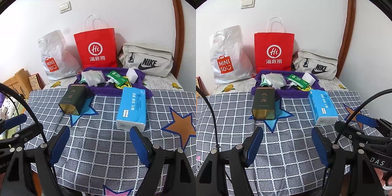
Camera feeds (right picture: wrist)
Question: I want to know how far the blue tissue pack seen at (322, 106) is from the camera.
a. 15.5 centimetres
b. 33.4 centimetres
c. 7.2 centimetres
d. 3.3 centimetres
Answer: b

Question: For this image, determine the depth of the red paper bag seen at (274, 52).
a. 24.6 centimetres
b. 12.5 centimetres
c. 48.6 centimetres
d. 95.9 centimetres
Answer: c

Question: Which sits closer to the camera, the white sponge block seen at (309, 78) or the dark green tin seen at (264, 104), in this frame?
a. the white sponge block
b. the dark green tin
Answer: b

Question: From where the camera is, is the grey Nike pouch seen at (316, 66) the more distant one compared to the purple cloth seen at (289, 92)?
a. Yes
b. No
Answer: a

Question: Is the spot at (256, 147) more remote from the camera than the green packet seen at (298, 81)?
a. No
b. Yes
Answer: a

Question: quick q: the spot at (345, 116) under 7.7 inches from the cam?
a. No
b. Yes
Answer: a

